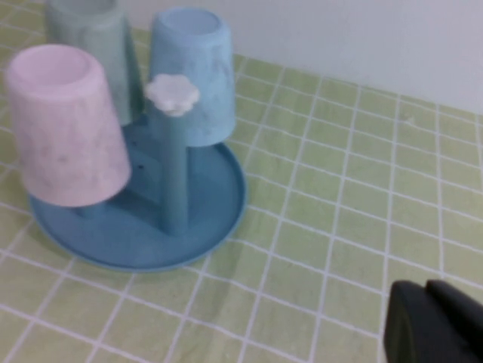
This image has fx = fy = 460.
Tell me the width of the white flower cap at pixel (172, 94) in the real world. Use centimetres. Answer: 3.2 centimetres
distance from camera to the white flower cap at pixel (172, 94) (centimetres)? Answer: 28.3 centimetres
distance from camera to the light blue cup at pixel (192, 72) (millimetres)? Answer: 329 millimetres
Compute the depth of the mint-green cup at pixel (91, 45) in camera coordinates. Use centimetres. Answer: 32.3 centimetres
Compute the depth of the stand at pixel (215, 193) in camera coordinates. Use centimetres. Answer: 42.2 centimetres
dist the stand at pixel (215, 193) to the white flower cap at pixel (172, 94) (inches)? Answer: 6.0 inches
